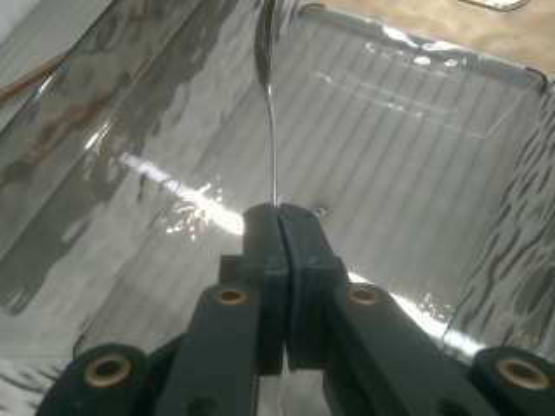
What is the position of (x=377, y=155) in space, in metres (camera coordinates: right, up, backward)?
(0.053, 0.029, -0.210)

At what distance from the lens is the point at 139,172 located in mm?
169

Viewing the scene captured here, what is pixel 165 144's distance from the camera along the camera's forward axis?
7.02 inches

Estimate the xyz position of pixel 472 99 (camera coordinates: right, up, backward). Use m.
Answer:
(0.108, 0.061, -0.221)

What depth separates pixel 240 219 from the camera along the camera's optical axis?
0.660 ft

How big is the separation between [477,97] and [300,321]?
7.74 inches

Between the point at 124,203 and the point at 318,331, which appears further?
the point at 124,203

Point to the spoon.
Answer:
(273, 111)

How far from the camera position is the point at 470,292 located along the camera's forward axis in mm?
178

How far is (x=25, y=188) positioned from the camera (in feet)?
0.51

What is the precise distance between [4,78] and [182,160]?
0.16 meters

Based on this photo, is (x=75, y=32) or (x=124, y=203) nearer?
(x=124, y=203)

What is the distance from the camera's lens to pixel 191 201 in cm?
20.4

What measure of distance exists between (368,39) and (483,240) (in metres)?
0.14

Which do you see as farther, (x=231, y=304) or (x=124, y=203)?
(x=124, y=203)

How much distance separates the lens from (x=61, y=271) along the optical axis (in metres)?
0.15

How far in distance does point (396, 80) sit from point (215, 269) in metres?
0.15

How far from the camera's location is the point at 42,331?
151mm
